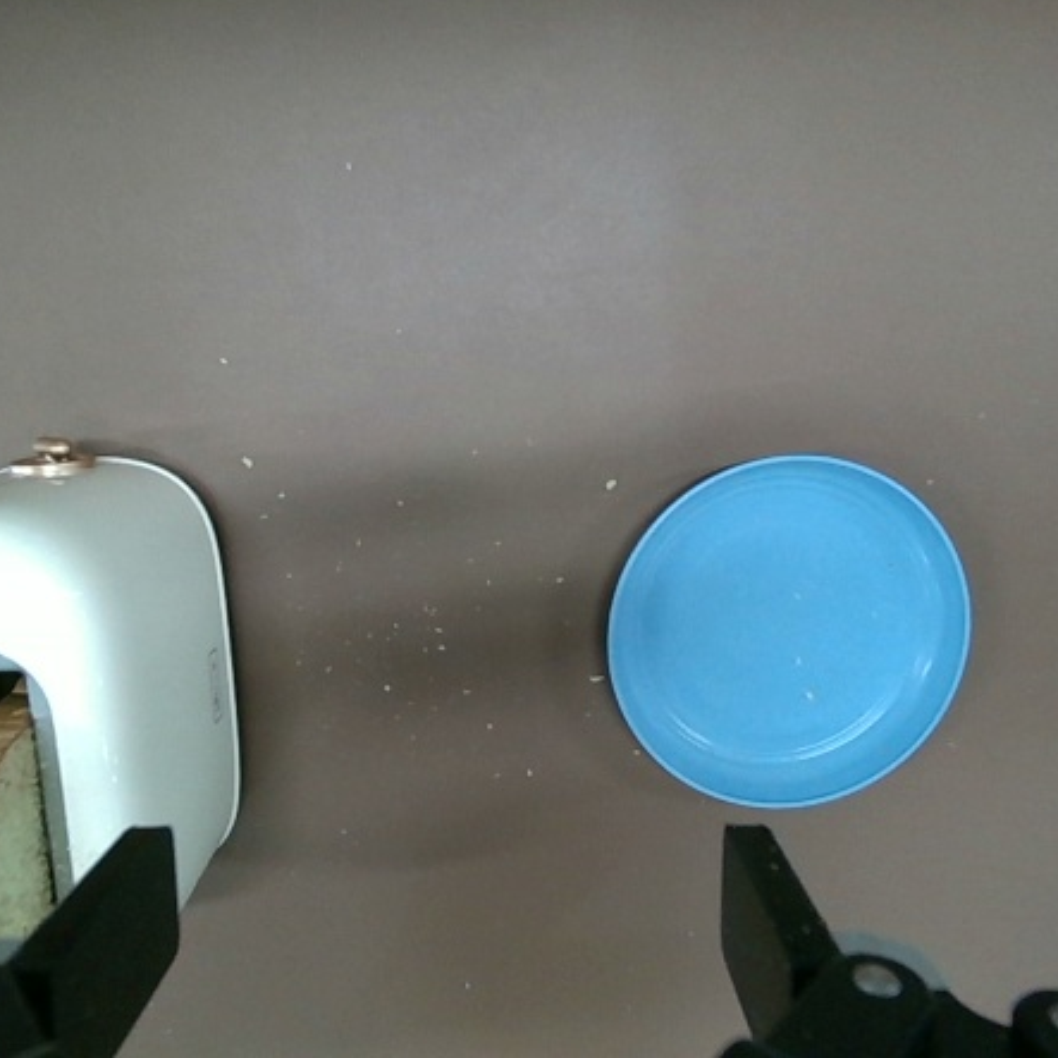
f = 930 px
Would the right arm have the shorter reach to the toaster at x=60, y=569, if arms stood at the photo's left and right edges?

no

Would a gripper starting at the left edge of the image have less or more risk of hitting the blue plate at x=794, y=603 than one at the right edge?

less

If you covered the half of the photo that does show the toaster at x=60, y=569, which half would stay visible, left or right?

right

